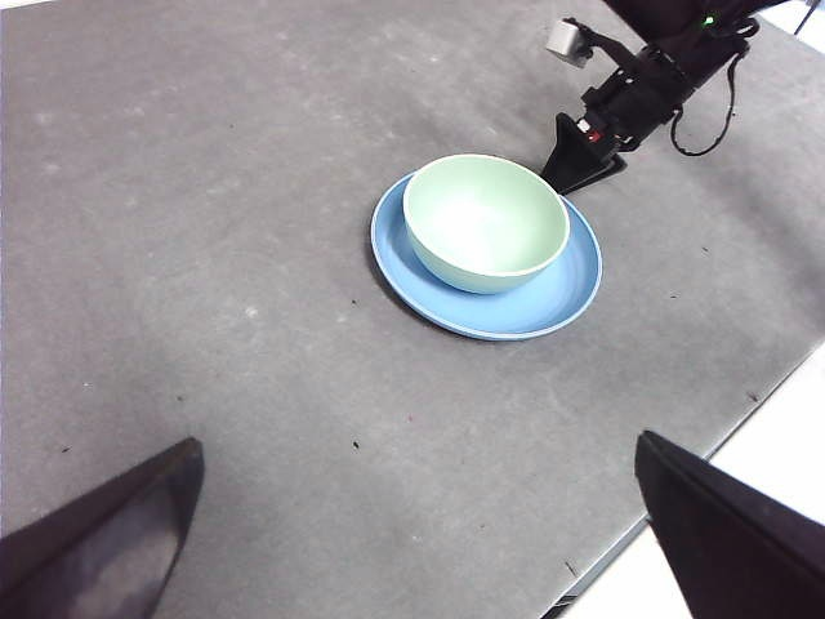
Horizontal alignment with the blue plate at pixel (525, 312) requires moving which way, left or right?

Right

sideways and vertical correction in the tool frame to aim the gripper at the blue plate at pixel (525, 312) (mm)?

Right: 84 mm and down: 100 mm

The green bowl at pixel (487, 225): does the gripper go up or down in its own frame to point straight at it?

Down

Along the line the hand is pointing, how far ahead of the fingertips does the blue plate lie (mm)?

347 mm

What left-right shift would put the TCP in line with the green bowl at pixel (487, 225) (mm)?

Right: 60 mm

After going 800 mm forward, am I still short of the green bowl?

Nope

